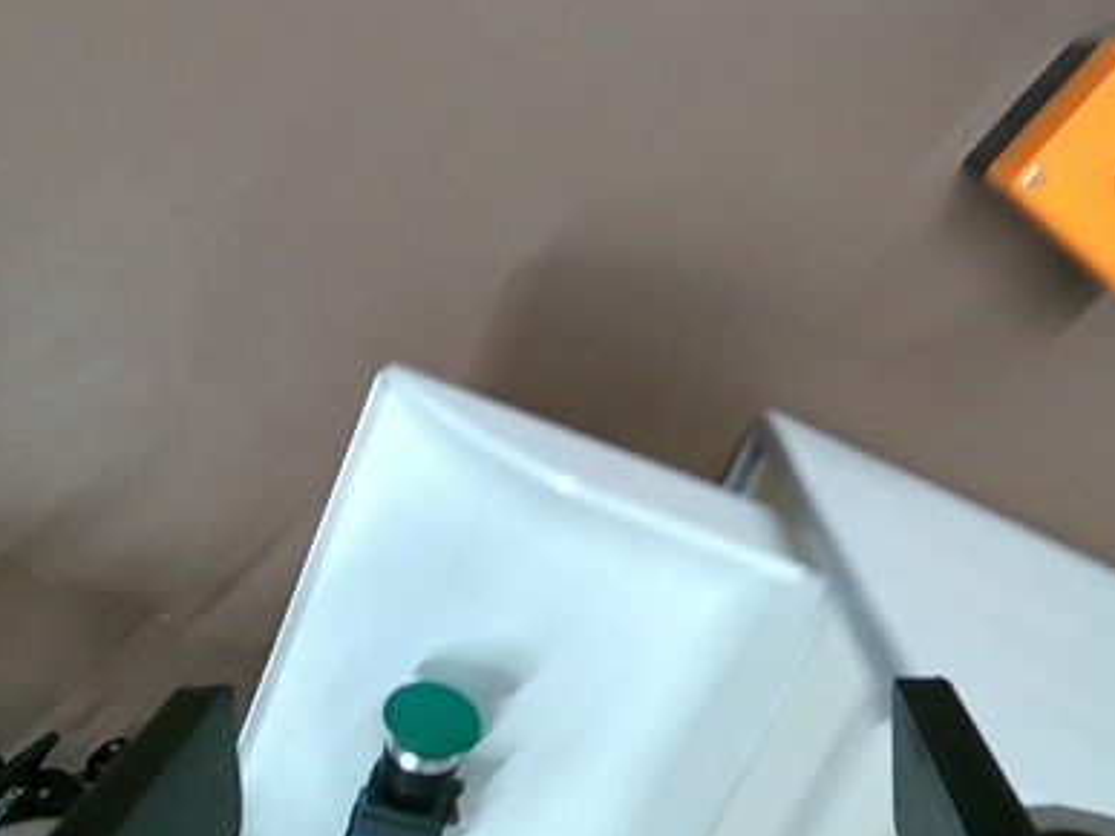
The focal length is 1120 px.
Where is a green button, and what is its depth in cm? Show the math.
Pixel: (436, 725)
Edges: (384, 722), (479, 722)
Apparent size = 479 - 384 = 95 px
Real size ≈ 3.6 cm
Depth = focal length · real size / apparent size = 1120 · 3.6 / 95 = 42.4 cm
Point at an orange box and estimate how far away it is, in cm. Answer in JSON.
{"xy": [1113, 154], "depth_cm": 42.0}
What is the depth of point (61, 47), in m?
0.459
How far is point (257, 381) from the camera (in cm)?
49.5
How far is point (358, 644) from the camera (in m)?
0.437
